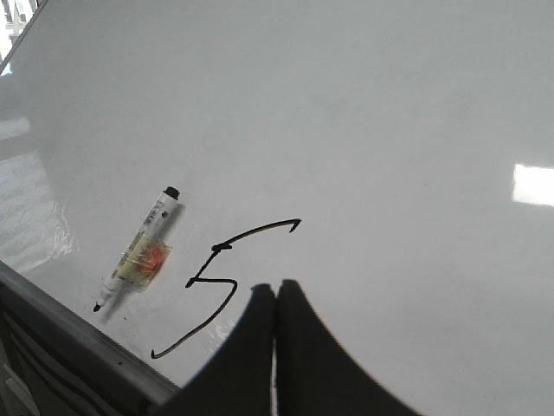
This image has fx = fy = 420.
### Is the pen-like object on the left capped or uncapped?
It looks uncapped.

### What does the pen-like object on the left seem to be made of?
It seems to be made of plastic.

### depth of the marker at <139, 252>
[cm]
Looks like 38.8 cm.

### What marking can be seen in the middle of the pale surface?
There is a dark, hand-drawn line shaped like an S or a 5.

